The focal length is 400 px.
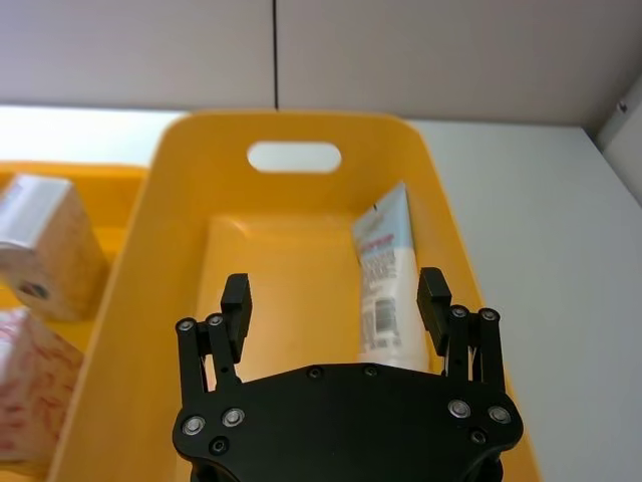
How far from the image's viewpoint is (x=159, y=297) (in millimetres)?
266

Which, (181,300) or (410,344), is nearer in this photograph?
(410,344)

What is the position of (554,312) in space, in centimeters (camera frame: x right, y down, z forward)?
(20.3, 6.5, 34.4)

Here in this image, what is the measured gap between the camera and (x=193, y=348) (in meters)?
0.141

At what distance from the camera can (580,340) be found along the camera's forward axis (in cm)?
32.9

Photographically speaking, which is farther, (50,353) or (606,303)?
(606,303)

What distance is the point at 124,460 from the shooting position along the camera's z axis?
0.205m

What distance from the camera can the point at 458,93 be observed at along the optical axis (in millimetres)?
473

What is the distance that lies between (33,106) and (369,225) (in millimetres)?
426

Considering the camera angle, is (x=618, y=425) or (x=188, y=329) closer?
(x=188, y=329)

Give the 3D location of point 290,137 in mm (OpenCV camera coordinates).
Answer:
(-26, -82, 319)

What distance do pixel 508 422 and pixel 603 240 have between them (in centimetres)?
38.5

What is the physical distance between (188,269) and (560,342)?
315mm

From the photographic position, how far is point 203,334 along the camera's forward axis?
0.147 metres

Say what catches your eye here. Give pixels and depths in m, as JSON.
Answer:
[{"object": "large yellow bin", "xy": [290, 118], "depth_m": 0.304}]

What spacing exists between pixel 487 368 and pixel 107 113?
0.500 meters

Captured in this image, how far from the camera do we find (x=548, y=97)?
1.561 ft

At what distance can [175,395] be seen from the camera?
273mm
